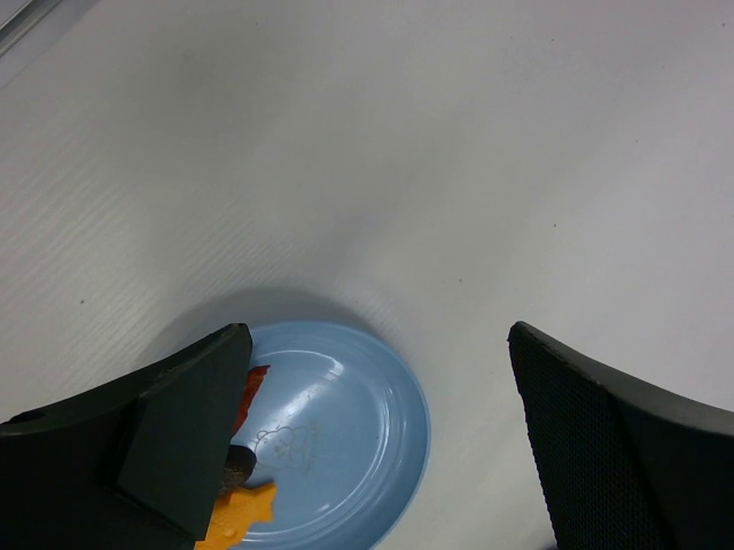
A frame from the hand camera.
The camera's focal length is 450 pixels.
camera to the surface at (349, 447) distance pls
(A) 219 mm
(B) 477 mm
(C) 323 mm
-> C
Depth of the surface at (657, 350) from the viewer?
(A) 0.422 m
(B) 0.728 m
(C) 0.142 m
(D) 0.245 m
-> A
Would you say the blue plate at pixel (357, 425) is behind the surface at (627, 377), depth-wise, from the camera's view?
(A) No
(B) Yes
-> B
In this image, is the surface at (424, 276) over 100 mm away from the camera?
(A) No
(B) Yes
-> B
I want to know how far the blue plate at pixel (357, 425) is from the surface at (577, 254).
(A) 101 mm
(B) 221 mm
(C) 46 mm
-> B
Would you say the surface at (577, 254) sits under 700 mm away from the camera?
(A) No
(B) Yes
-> B
